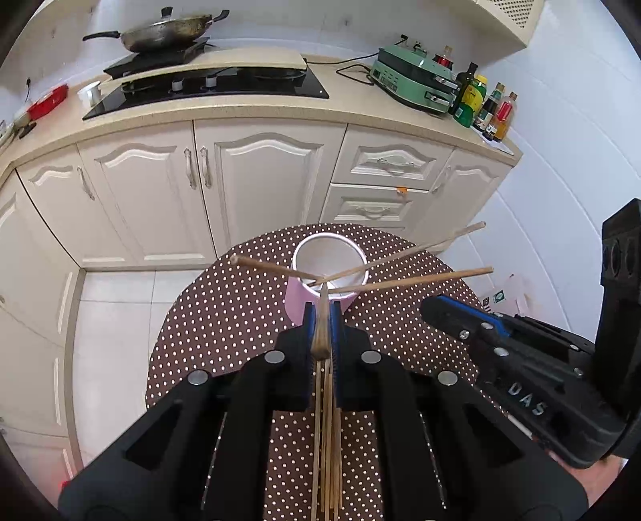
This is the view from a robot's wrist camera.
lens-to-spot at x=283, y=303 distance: 32.6 cm
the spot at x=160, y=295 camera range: 92.3 cm
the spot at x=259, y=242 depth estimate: 37.8 cm
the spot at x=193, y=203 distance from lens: 70.8 cm
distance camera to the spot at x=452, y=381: 6.0 cm
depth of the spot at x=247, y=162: 63.6 cm
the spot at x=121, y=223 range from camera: 67.7 cm
